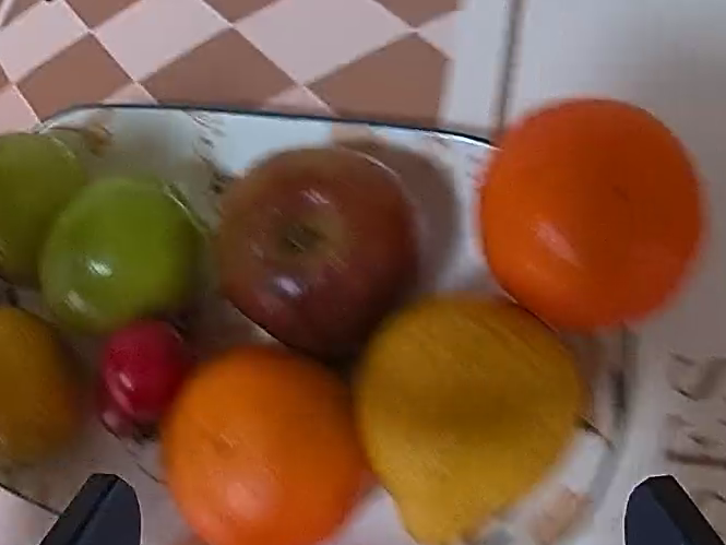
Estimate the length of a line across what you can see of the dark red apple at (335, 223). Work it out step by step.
Real span: about 5.9 cm
Endpoints: (249, 319), (388, 165)
Apparent span = sqrt((388 - 249)^2 + (319 - 165)^2) = 207 px
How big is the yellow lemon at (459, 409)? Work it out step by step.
Real span: about 5.9 cm
Endpoints: (371, 467), (563, 341)
Apparent span = sqrt((563 - 371)^2 + (467 - 341)^2) = 230 px
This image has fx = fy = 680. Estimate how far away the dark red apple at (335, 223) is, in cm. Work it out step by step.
Distance from the camera = focal length * real span / apparent span = 680 * 5.9 / 207 = 19.4 cm
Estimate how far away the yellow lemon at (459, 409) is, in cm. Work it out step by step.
Distance from the camera = focal length * real span / apparent span = 680 * 5.9 / 230 = 17.4 cm
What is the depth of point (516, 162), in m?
0.16
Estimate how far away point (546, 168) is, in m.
0.16
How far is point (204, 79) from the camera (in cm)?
27.7
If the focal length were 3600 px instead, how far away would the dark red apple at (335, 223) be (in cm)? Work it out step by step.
Distance from the camera = focal length * real span / apparent span = 3600 * 5.9 / 207 = 102.6 cm
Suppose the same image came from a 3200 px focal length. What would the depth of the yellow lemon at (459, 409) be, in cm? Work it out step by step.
Distance from the camera = focal length * real span / apparent span = 3200 * 5.9 / 230 = 82.1 cm
